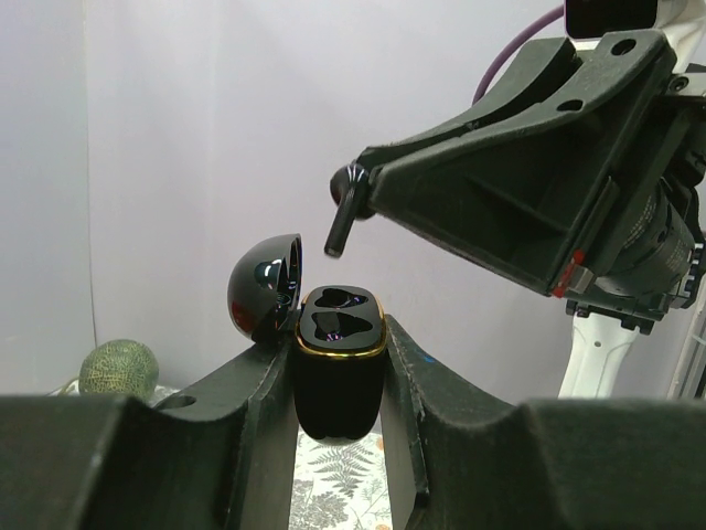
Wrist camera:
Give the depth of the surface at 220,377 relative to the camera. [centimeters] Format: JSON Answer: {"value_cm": 8.6}
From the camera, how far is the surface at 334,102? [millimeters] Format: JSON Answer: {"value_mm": 668}
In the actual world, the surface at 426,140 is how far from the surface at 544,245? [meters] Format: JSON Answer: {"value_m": 0.060}
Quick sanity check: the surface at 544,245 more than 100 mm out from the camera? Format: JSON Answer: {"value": true}
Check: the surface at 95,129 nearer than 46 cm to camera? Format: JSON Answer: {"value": false}
